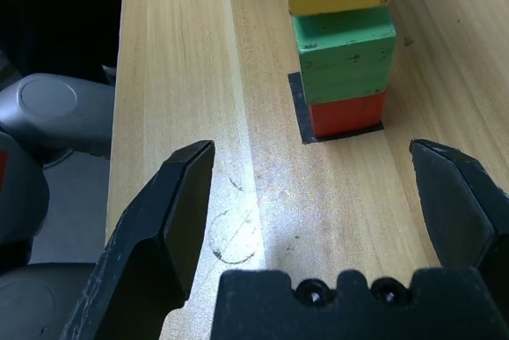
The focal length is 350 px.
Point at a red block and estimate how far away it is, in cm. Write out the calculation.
Pixel: (347, 115)
Edge pixels: (312, 122), (383, 108)
Span in pixels = √((383 − 312)² + (122 − 108)²) = 72 px
Physical span ≈ 4.0 cm
Distance = focal length × physical span / span in pixels = 350 × 4.0 / 72 = 19.4 cm
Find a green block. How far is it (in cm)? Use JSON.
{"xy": [342, 56], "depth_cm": 14.7}
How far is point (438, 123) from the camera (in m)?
0.202
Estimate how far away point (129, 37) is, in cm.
27.2
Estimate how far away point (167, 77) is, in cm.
24.8
